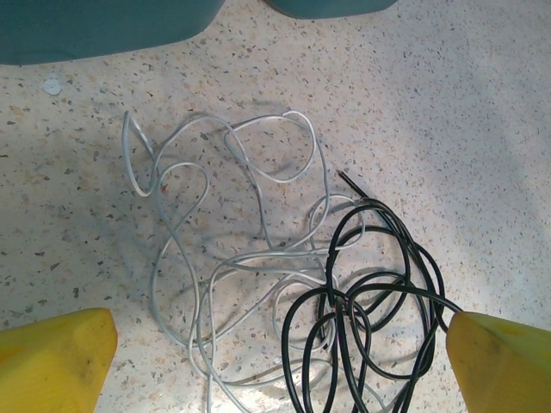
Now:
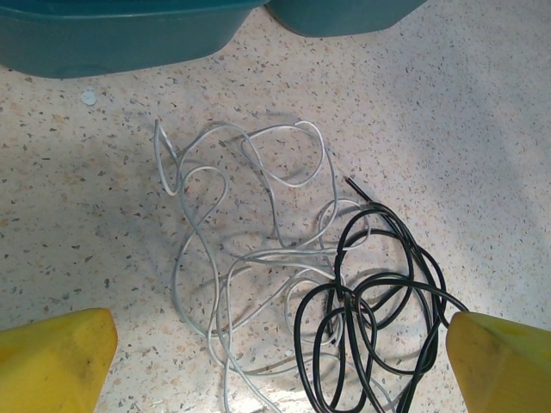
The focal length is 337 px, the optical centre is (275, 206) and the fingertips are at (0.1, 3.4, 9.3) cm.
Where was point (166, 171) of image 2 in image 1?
[141, 167]
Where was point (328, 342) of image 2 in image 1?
[320, 347]
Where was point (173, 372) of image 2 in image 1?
[151, 386]
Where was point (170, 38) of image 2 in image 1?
[139, 18]
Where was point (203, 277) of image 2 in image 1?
[184, 282]
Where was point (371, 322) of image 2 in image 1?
[365, 325]
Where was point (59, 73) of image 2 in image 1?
[17, 59]
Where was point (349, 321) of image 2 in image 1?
[340, 327]
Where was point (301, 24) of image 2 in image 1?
[291, 5]
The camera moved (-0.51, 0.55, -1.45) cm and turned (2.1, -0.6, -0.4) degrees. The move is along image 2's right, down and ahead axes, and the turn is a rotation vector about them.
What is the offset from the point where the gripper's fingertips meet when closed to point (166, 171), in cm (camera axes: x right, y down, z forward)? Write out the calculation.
Same point in image 1: (141, 167)
Lens distortion: small
With the camera's turn undone = (141, 167) rotated by (-2.1, 0.6, 0.4) degrees = (146, 179)
Disparity in x = 146 − 166 = -20 px
Pixels from centre = 146 − 275 = -129 px
Depth = (focal length × move right − pixels from centre × move ahead) ÷ disparity = (337 × (-0.51) − (-129) × (-1.45)) ÷ (-20) = (-171.87 − 187.05) ÷ (-20) = -358.92 ÷ (-20) = 17.9 cm
Right of the camera = (x − centre x) × depth ÷ focal length = (166 − 275) × 17.9 ÷ 337 = -5.8 cm
Down from the camera = (y − centre y) × depth ÷ focal length = (171 − 206) × 17.9 ÷ 337 = -1.9 cm
Offset = (right, down, depth) − fingertips = (-5.8, -1.9, 17.9) − (0.1, 3.4, 9.3) = (-5.9, -5.3, 8.6) cm
Between the fingers? no
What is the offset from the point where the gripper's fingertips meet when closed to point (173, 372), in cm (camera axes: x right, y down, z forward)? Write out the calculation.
Same point in image 1: (151, 386)
Lens distortion: small
With the camera's turn undone = (151, 386) rotated by (-2.1, 0.6, 0.4) degrees = (151, 401)
Disparity in y = 401 − 372 = 29 px
Pixels from centre = 401 − 206 = 195 px
Depth = (focal length × move down − pixels from centre × move ahead) ÷ disparity = (337 × 0.55 − 195 × (-1.45)) ÷ 29 = (185.35 − (-282.75)) ÷ 29 = 468.1 ÷ 29 = 16.1 cm
Right of the camera = (x − centre x) × depth ÷ focal length = (173 − 275) × 16.1 ÷ 337 = -4.9 cm
Down from the camera = (y − centre y) × depth ÷ focal length = (372 − 206) × 16.1 ÷ 337 = 7.9 cm
Offset = (right, down, depth) − fingertips = (-4.9, 7.9, 16.1) − (0.1, 3.4, 9.3) = (-5.0, 4.5, 6.8) cm
Between the fingers? no
